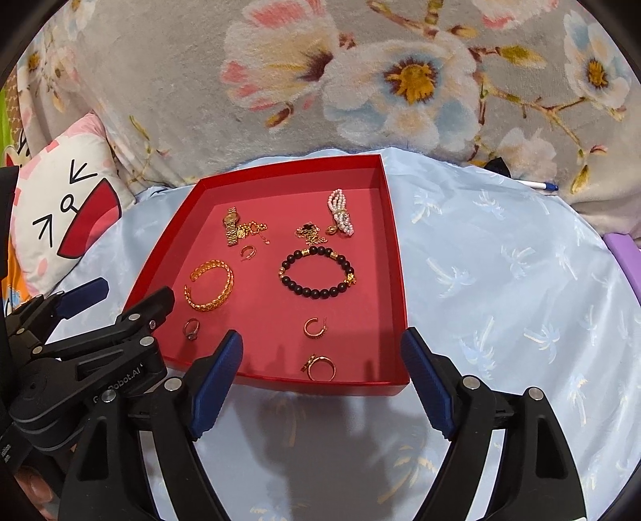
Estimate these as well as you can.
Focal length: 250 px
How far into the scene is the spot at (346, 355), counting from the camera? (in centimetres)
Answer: Its depth is about 17.9cm.
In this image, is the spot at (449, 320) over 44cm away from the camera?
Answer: no
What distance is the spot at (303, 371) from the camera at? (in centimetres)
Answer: It's roughly 17.6cm from the lens.
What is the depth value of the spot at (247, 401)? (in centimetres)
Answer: The spot at (247, 401) sits about 16.4cm away.
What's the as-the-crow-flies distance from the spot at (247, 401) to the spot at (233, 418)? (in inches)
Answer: It comes to 0.7in.
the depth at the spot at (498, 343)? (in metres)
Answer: The camera is 0.165m from the spot at (498, 343).
